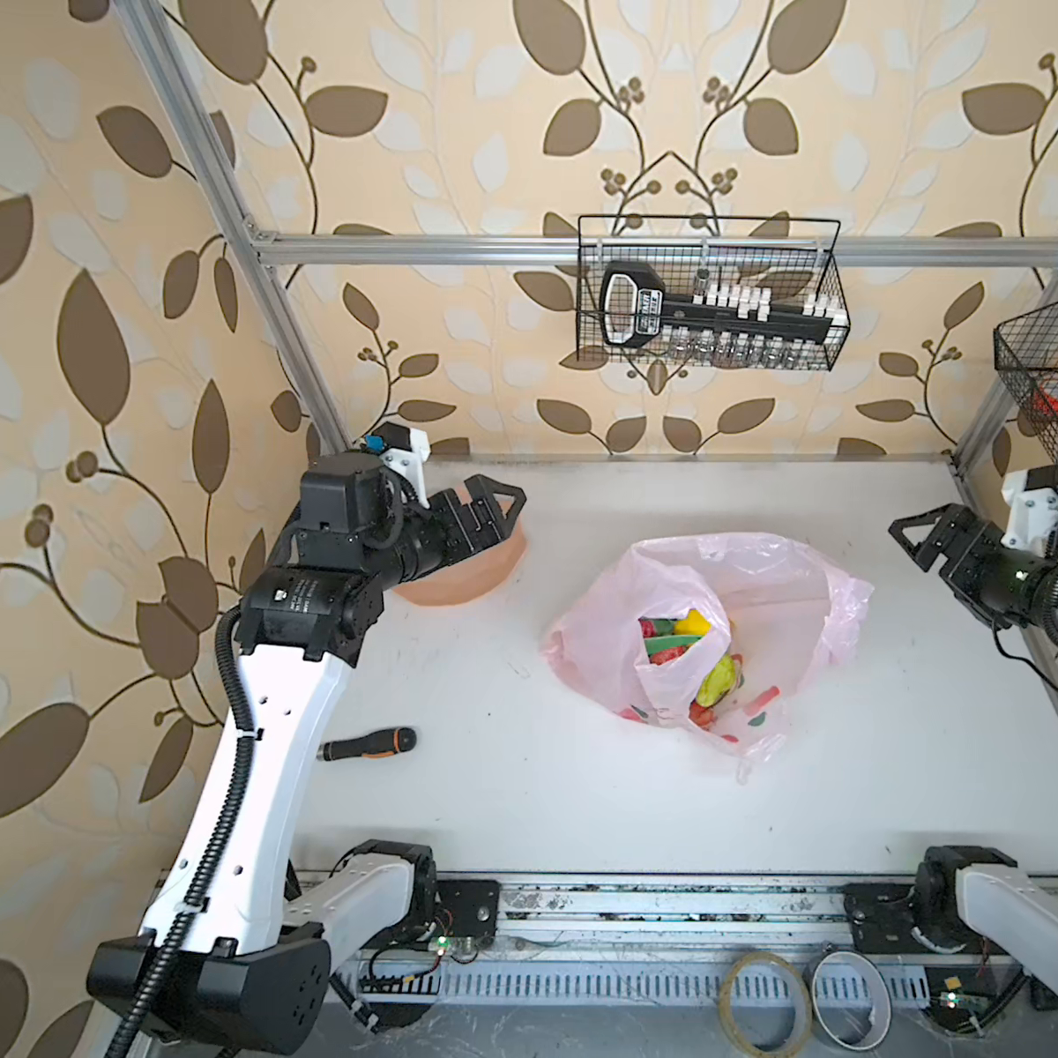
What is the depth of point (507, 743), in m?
1.21
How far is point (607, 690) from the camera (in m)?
0.77
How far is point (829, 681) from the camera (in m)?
0.94
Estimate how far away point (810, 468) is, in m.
1.24
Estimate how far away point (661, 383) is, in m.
1.14
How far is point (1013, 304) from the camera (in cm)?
101.1
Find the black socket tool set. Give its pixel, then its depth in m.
(785, 333), 0.866 m
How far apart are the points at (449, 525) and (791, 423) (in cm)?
79.0
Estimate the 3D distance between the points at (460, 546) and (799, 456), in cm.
83.7
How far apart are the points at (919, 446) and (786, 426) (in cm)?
27.0
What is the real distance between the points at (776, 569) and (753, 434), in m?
0.49
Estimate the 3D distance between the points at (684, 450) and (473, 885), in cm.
80.9
